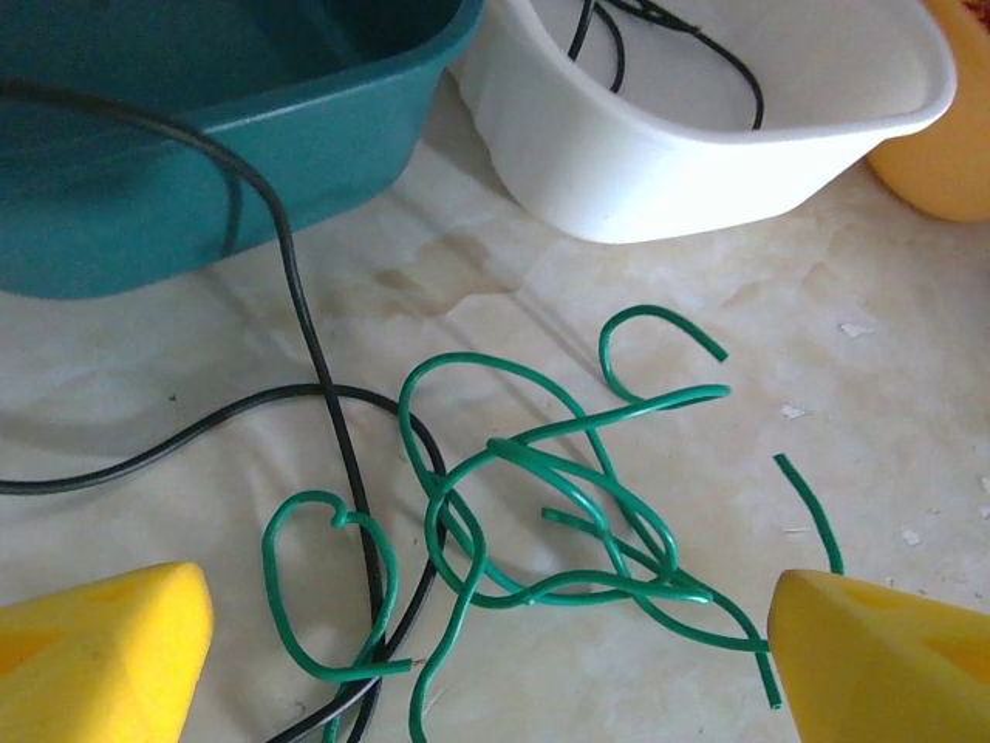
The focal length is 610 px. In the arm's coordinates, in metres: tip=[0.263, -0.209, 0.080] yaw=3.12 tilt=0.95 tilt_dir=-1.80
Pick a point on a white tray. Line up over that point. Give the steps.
White tray: pixel (696, 178)
Going straight down, the gripper lands at: (413, 630)
Error right in the picture ≈ 0.064 m
Error up in the picture ≈ 0.117 m
Picture right, in the arm's axes = (cos(yaw), sin(yaw)) = (cos(3.12), sin(3.12)) = (-1.000, 0.022)
Picture up, in the arm's axes = (-sin(yaw), cos(yaw)) = (-0.022, -1.000)
Move = error right × picture right + error up × picture up = 0.064 × (-1.000, 0.022) + 0.117 × (-0.022, -1.000) = (-0.067, -0.116) m
Goal = tip + move = (0.263, -0.209) + (-0.067, -0.116) = (0.196, -0.325) m
Length of the move = √((-0.067)² + (-0.116)²) = 0.134 m
Lined up to begin with (within 0.02 m)? 0.134 ≥ 0.02, so no
